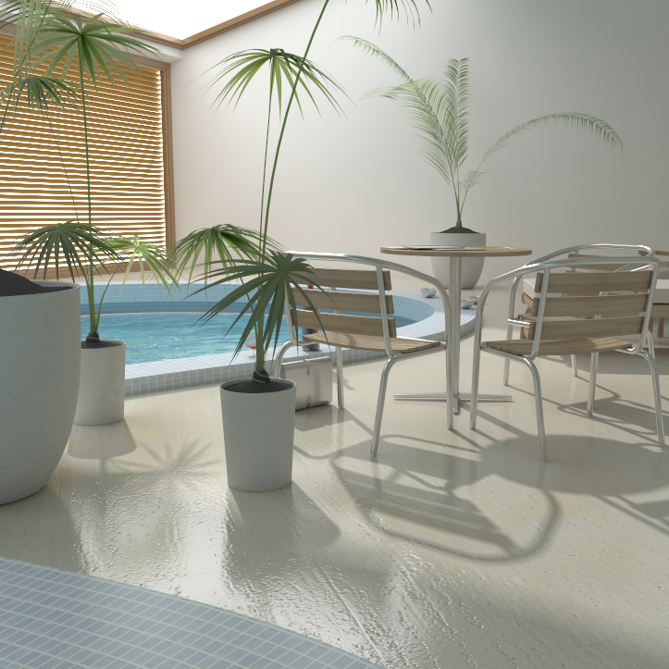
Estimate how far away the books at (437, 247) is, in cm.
376.9
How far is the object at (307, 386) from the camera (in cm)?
372.6
